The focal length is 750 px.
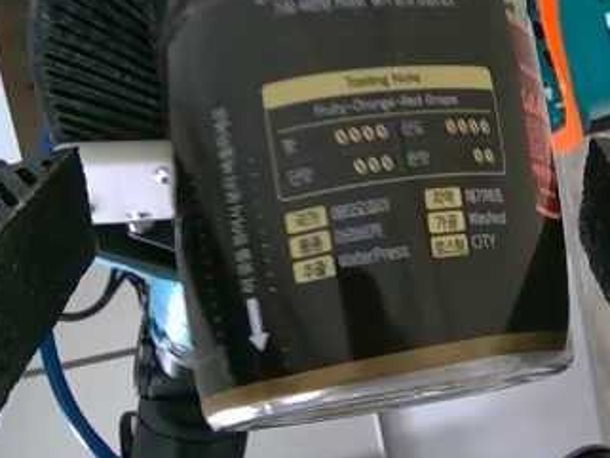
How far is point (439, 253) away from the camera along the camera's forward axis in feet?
0.296

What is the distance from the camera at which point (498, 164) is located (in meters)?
0.101

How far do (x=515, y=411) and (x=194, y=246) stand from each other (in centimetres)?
275.2

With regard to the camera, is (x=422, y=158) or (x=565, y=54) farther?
(x=565, y=54)

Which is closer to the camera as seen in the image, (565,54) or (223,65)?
(223,65)

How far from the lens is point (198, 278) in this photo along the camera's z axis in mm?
109

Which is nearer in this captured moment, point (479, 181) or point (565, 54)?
point (479, 181)

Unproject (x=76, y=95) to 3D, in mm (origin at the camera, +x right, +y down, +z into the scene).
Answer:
(-57, -34, 193)

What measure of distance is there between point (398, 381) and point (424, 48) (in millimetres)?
41

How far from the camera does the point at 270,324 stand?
9.8cm

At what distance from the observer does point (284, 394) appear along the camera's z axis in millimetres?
99

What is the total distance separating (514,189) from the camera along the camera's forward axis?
0.102 m

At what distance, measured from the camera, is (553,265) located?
0.107m

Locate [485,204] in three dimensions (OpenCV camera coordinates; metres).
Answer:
(0.024, -0.003, 0.098)

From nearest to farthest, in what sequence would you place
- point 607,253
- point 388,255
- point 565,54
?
point 388,255 < point 607,253 < point 565,54

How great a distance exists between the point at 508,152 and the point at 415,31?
0.023 metres

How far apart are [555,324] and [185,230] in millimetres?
56

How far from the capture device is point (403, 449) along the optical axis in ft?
8.761

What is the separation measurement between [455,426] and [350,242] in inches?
107.33

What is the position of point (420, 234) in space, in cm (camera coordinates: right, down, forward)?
(1.4, 0.1, 8.9)

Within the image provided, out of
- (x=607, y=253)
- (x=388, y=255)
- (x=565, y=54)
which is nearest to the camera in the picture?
(x=388, y=255)

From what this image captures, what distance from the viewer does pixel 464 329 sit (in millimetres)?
91
